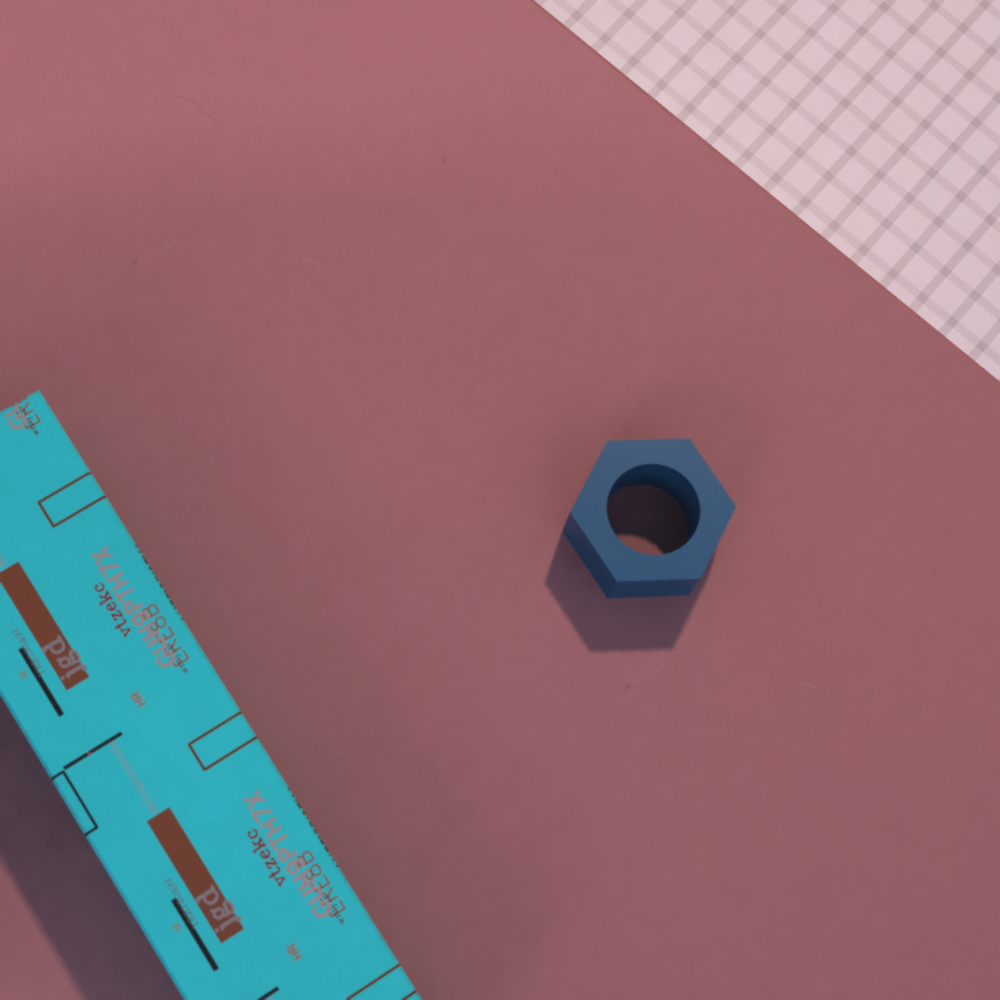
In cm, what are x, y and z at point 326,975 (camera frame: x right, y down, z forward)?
(-4.1, 11.4, 49.4)

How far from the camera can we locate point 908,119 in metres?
1.660

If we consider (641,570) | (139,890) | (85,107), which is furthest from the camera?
(85,107)

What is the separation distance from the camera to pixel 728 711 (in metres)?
0.553

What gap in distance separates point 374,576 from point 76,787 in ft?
0.330

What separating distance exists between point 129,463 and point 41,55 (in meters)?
0.124

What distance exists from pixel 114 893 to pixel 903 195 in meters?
1.238

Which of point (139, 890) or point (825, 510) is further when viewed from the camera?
point (825, 510)

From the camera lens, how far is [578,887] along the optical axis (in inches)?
21.17

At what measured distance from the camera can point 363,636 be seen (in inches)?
21.69

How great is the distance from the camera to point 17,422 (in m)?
0.524

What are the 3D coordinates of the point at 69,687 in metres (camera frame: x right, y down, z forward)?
(-0.106, 0.046, 0.508)

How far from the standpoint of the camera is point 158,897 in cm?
49.6

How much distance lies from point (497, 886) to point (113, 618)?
121 millimetres

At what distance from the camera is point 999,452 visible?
1.897ft

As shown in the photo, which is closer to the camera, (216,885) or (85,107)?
(216,885)

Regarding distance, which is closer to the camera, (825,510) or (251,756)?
(251,756)

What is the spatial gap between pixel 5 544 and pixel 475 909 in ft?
0.498

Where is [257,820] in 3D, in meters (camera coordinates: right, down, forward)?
(-0.059, 0.078, 0.502)

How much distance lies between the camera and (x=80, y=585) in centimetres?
51.4

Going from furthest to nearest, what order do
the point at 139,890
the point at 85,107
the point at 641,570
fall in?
1. the point at 85,107
2. the point at 641,570
3. the point at 139,890

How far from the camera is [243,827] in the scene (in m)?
0.502

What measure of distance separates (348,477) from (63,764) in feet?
0.371
